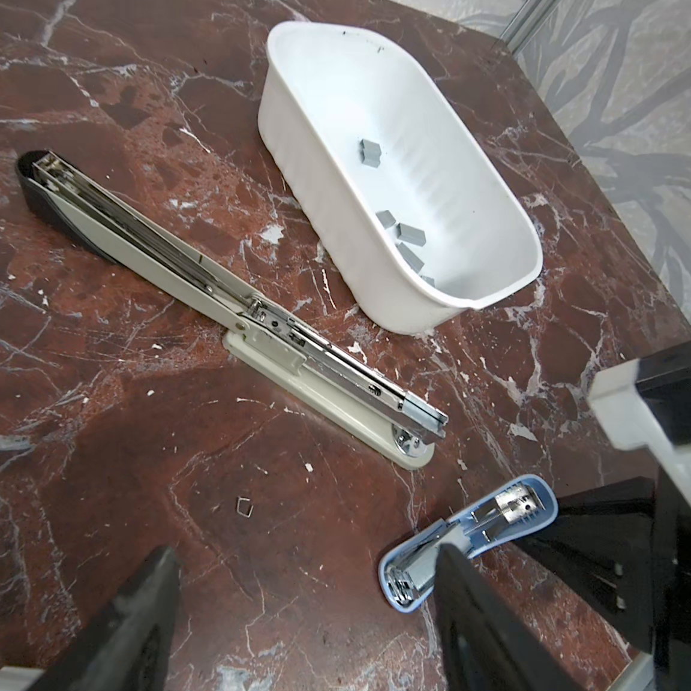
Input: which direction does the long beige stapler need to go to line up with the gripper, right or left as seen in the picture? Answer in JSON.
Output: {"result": "right"}
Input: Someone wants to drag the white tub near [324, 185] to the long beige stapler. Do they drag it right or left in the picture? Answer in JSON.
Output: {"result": "left"}
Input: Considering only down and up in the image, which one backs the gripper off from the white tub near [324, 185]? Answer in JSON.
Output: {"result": "down"}
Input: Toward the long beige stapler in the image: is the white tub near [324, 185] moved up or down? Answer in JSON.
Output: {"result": "down"}
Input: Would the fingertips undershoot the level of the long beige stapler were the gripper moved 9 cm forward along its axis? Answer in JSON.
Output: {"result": true}
